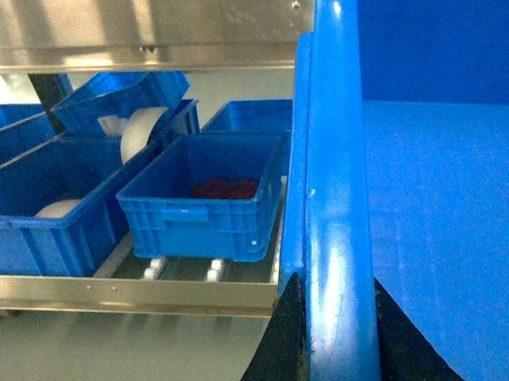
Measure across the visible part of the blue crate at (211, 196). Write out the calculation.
True span: about 36.9 cm
Endpoints: (119, 193), (279, 199)
Apparent span = sqrt((279 - 119)^2 + (199 - 193)^2) = 160 px
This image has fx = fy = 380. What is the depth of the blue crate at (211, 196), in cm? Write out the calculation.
Depth = focal length * true span / apparent span = 380 * 36.9 / 160 = 87.6 cm
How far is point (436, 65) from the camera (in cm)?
28.5
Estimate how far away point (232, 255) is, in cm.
87.0
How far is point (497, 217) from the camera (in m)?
0.271
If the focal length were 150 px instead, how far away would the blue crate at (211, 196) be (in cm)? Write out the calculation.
Depth = focal length * true span / apparent span = 150 * 36.9 / 160 = 34.6 cm
